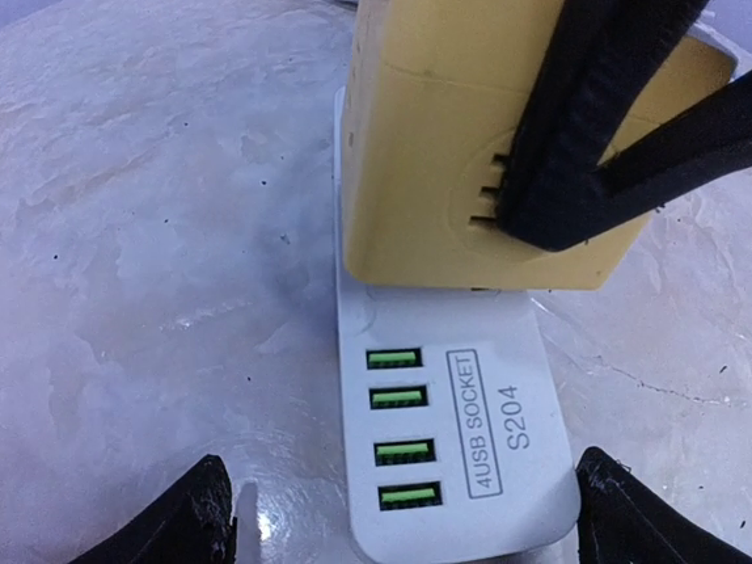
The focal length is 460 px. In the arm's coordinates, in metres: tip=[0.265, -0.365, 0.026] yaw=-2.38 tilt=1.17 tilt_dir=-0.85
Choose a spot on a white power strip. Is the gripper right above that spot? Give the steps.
White power strip: at (460, 459)
Where the gripper would land: (401, 479)
Offset right in the image ≈ 0.011 m
Offset up in the image ≈ 0.002 m
Image right, in the arm's axes = (cos(yaw), sin(yaw)) = (cos(-2.38), sin(-2.38)) = (-0.724, -0.690)
Image up, in the arm's axes = (-sin(yaw), cos(yaw)) = (0.690, -0.724)
Move = offset right · image right + offset up · image up = 0.011 · (-0.724, -0.690) + 0.002 · (0.690, -0.724) = (-0.007, -0.009) m
Goal = tip + move = (0.265, -0.365) + (-0.007, -0.009) = (0.258, -0.374) m
Distance to move = √((-0.007)² + (-0.009)²) = 0.011 m
Lined up (within 0.02 m)? 0.011 < 0.02, so yes
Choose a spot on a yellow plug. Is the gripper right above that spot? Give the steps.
Yellow plug: at (460, 9)
Where the gripper would land: (401, 479)
Offset right in the image ≈ 0.000 m
Offset up in the image ≈ 0.033 m
Image right, in the arm's axes = (cos(yaw), sin(yaw)) = (cos(-2.38), sin(-2.38)) = (-0.724, -0.690)
Image up, in the arm's axes = (-sin(yaw), cos(yaw)) = (0.690, -0.724)
Move = offset right · image right + offset up · image up = 0.000 · (-0.724, -0.690) + 0.033 · (0.690, -0.724) = (0.023, -0.024) m
Goal = tip + move = (0.265, -0.365) + (0.023, -0.024) = (0.288, -0.389) m
Distance to move = √(0.023² + (-0.024)²) = 0.033 m
Lined up (within 0.02 m)? 0.033 ≥ 0.02, so no
